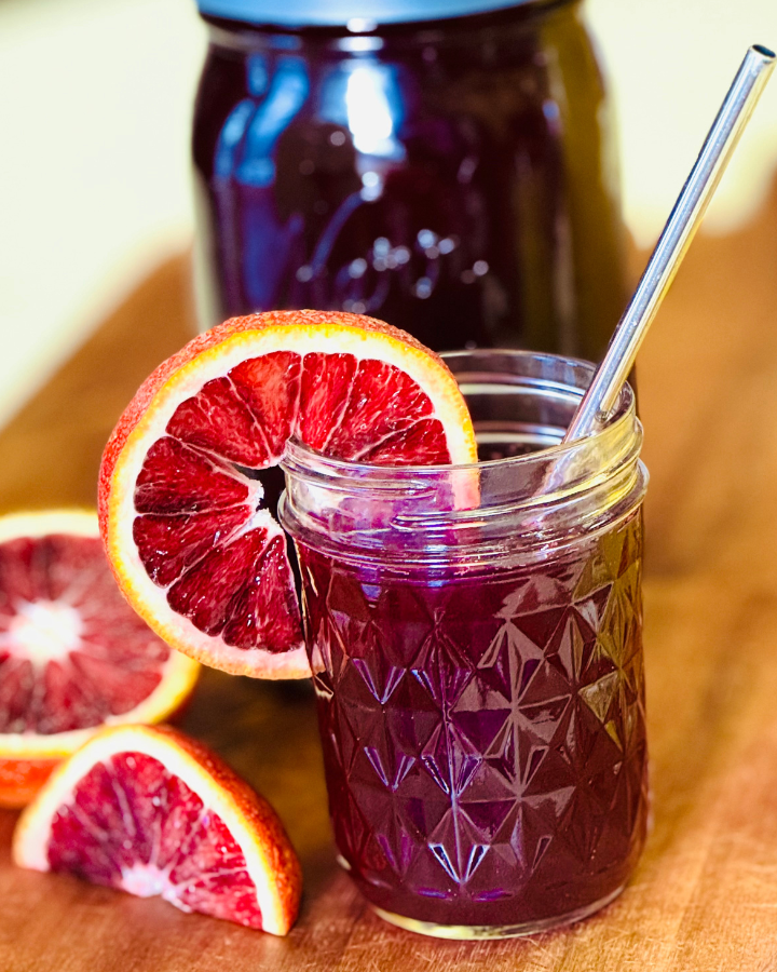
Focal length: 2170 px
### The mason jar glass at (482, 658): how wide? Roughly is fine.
Roughly 64 mm

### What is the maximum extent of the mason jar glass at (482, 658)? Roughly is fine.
Roughly 111 mm

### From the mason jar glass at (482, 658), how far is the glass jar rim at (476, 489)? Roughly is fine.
Roughly 33 mm

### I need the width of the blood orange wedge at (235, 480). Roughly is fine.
Roughly 72 mm

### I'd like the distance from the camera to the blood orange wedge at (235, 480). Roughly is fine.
Roughly 425 mm

